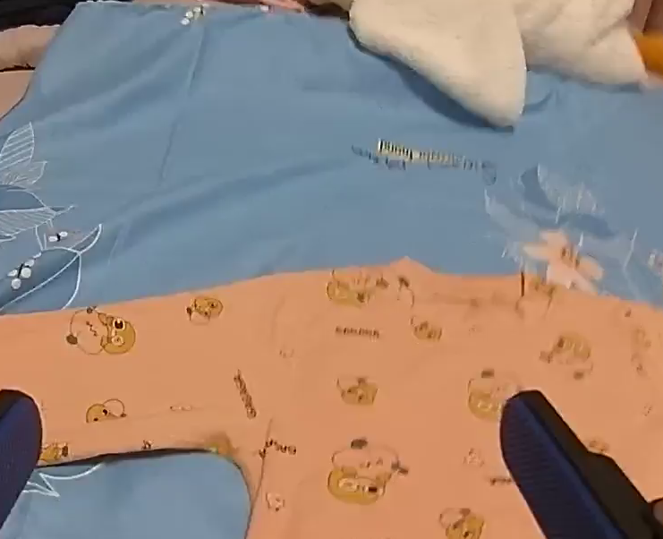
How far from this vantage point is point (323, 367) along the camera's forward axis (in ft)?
1.195

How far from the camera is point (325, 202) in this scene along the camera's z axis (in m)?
0.506

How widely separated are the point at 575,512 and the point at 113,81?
0.639 meters

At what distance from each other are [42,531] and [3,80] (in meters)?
0.630

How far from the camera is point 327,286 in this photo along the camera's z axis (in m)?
0.423

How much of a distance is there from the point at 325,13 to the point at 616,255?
0.528m

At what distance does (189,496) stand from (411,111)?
0.528 meters

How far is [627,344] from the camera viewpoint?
0.415m

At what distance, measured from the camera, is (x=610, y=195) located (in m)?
0.589

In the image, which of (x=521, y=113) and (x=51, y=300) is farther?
(x=521, y=113)

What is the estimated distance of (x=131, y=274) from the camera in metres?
0.401

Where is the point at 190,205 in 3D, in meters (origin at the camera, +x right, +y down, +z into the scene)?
(-0.121, -0.055, 0.459)

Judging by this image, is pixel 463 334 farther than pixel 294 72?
No

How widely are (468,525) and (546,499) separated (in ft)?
0.743

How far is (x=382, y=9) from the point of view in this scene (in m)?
0.643

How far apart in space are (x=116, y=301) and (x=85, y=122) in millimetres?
263

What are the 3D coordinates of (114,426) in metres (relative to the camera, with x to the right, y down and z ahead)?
(-0.126, 0.094, 0.297)

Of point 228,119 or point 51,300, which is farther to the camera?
point 228,119

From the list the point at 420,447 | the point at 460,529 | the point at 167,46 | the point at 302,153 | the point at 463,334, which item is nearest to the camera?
the point at 460,529

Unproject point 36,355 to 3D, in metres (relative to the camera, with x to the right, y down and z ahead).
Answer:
(-0.195, 0.059, 0.327)

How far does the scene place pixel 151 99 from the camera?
582 millimetres

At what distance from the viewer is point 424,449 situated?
326mm

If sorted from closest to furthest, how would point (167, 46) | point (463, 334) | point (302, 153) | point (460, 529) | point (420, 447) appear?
1. point (460, 529)
2. point (420, 447)
3. point (463, 334)
4. point (302, 153)
5. point (167, 46)
